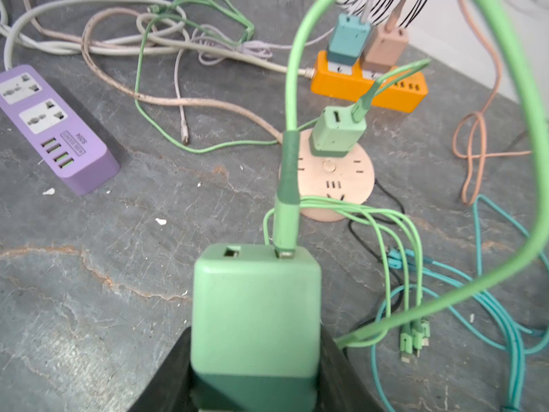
The scene depth at the spot at (x=24, y=90) is 21.8 centimeters.
Looking through the camera, the green charger near (x=255, y=303) is about 6.9 centimeters away.
Measured from the camera, the closer of the spot at (x=237, y=256) and the spot at (x=374, y=306) is the spot at (x=237, y=256).
The real-world distance between the green charger near (x=255, y=303) and the spot at (x=348, y=232) is approximately 21.0 centimeters.
From where the picture was taken, the spot at (x=340, y=149) is about 24.7 centimeters away.
Of the spot at (x=136, y=29) and the spot at (x=348, y=232), the one nearer the lens is the spot at (x=348, y=232).
